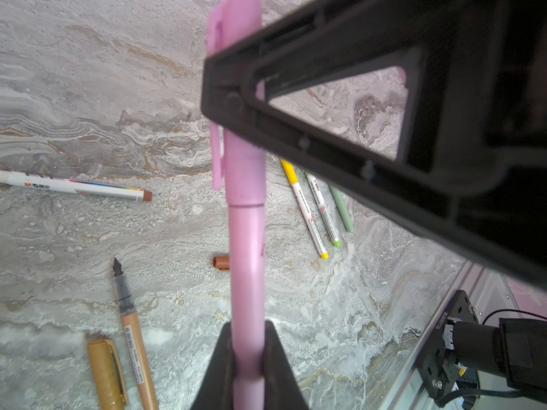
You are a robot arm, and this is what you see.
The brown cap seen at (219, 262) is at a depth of two hundred twenty-nine millimetres.
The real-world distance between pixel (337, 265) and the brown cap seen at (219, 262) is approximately one hundred seventy-four millimetres.
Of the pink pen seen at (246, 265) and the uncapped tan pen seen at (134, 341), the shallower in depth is the pink pen.
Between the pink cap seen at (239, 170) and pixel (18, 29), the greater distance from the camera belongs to pixel (18, 29).
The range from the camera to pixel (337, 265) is three hundred twenty-nine millimetres.
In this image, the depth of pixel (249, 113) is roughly sixty-one millimetres.
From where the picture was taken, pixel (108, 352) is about one hundred sixty-seven millimetres away.
